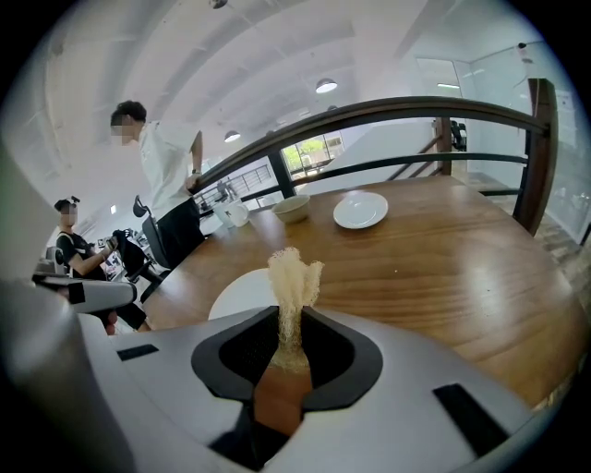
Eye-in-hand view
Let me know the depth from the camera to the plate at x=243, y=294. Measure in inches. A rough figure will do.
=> Roughly 9in
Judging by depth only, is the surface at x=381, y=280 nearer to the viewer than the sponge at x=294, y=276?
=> No
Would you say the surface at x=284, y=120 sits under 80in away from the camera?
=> No
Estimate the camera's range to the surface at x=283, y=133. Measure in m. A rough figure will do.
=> Roughly 0.47m
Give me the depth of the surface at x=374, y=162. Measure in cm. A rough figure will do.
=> Roughly 47cm
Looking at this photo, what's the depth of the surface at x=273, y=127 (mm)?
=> Roughly 3953mm
